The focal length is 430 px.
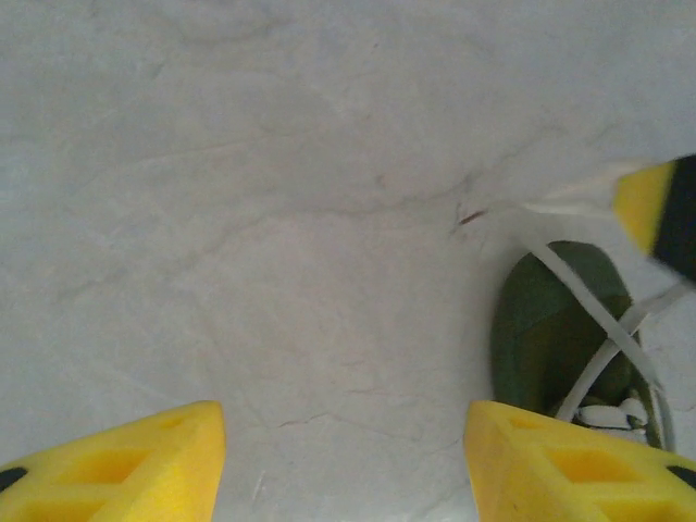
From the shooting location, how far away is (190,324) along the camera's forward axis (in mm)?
227

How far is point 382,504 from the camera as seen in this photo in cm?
25.0

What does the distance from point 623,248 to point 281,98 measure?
27.1cm

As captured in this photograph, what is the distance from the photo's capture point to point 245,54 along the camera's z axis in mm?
246

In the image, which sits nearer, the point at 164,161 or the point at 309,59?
the point at 164,161

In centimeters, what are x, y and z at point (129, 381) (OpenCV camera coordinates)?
(-10.8, 6.1, 21.6)

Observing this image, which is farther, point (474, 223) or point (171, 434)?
point (474, 223)

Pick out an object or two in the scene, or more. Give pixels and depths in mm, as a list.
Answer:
- shoe (549, 326): 248 mm

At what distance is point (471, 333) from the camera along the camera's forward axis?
0.903 ft

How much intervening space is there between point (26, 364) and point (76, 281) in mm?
45

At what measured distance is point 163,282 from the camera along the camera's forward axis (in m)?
0.225

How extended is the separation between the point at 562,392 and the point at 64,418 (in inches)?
10.51

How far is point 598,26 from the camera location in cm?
32.8

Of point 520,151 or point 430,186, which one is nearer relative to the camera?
point 430,186

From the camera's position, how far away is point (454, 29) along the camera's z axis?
0.289 meters

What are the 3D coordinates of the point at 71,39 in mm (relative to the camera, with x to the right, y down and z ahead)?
(-141, -116, 221)

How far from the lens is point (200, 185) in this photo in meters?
0.234

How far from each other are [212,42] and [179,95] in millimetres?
37
